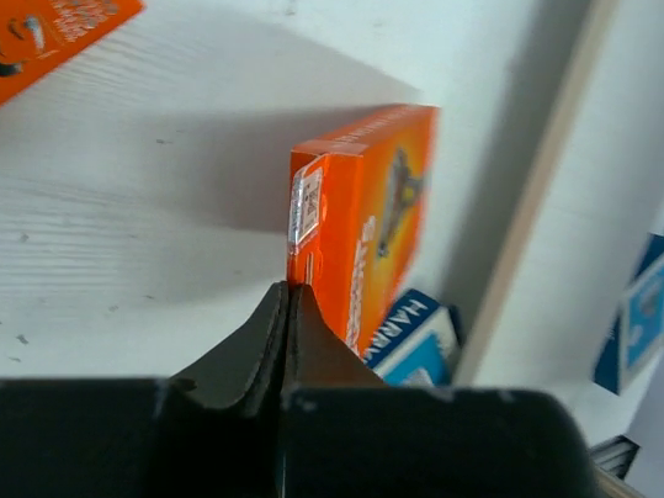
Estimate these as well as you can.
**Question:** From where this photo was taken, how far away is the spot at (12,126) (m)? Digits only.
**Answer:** 0.193

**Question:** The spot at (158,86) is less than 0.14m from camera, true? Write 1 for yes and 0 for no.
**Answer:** 0

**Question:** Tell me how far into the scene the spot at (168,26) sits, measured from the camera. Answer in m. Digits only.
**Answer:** 0.215

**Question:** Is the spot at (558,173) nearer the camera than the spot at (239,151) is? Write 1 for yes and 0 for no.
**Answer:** 0

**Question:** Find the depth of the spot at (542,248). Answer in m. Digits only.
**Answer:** 0.347

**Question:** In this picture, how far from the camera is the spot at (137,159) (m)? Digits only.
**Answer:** 0.227

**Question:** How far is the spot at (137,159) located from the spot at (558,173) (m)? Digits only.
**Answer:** 0.262

